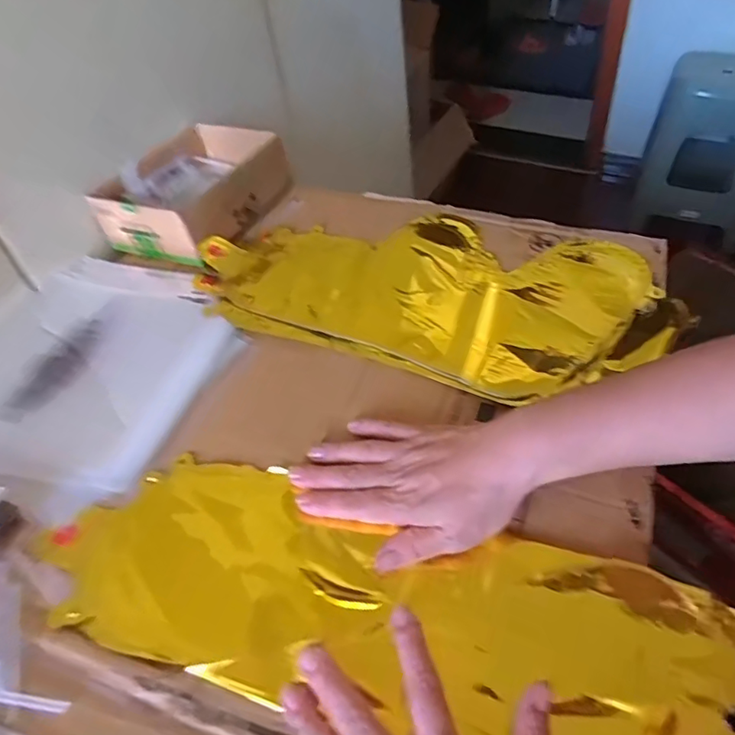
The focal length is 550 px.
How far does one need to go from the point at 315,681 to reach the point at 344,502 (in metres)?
0.104

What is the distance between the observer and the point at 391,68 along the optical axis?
123.3 centimetres

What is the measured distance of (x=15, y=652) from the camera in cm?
38.2

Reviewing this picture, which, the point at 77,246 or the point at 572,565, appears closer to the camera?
the point at 572,565

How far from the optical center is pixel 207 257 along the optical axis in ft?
1.963

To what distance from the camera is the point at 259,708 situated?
345mm

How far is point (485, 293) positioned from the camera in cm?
52.8

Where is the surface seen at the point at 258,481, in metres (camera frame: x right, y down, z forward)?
(-0.074, 0.079, 0.429)

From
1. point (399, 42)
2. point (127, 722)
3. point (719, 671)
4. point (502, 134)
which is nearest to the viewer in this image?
point (719, 671)

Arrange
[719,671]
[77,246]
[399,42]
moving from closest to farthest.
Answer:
[719,671], [77,246], [399,42]

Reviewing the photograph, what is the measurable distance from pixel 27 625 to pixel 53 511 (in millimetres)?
77

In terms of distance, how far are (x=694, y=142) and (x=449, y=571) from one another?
2.094 meters

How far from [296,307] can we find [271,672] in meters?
0.306

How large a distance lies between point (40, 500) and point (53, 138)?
0.442m

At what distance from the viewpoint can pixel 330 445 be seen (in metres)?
0.437

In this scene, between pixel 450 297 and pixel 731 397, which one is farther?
pixel 450 297

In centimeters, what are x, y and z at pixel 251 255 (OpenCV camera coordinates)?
(-12.0, -12.6, 61.2)

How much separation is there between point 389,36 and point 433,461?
1148 millimetres

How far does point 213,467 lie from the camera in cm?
44.2

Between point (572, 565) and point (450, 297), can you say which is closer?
point (572, 565)

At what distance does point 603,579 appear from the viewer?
0.352m

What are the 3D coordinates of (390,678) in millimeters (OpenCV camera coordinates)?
(17, 174, 340)

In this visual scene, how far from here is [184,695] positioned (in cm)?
35.5
